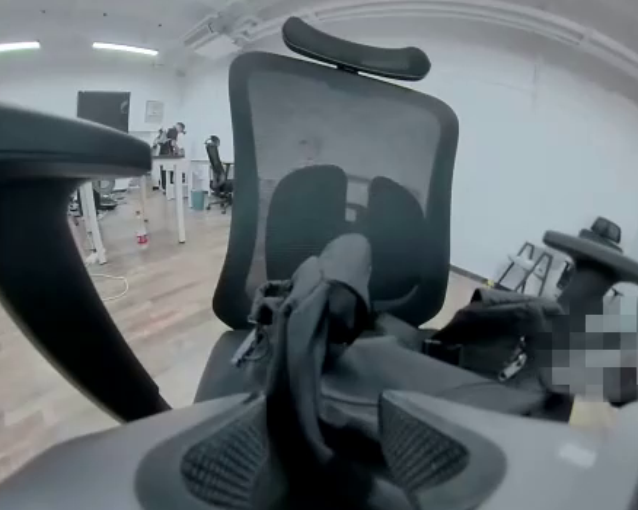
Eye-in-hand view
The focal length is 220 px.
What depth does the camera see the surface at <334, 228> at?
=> 0.394 m.
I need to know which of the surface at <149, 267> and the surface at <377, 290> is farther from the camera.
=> The surface at <149, 267>.
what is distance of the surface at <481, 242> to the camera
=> 2.088 m.
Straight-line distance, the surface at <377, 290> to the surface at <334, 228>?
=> 0.151 m.
